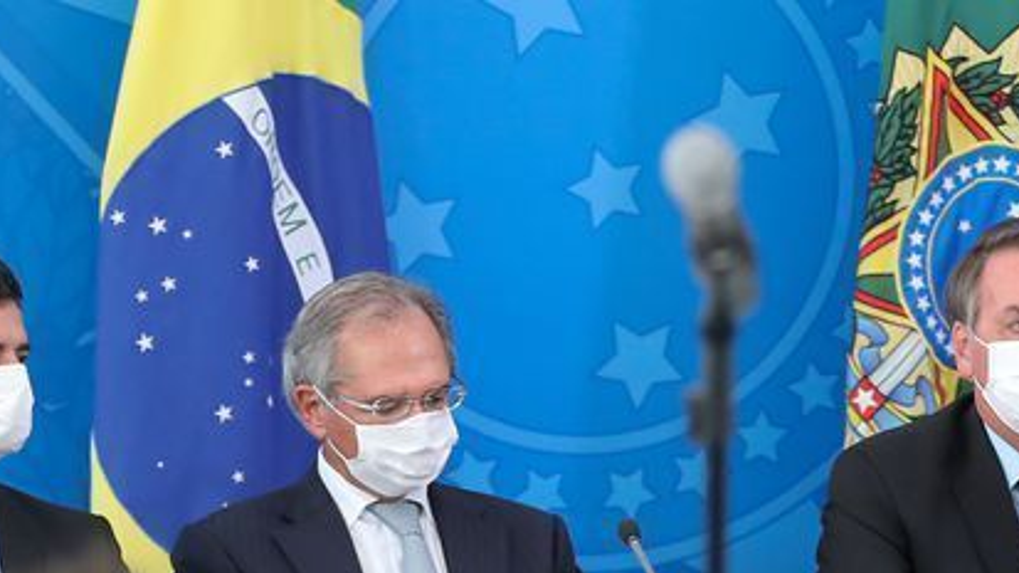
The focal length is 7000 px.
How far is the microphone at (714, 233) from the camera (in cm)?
564.1
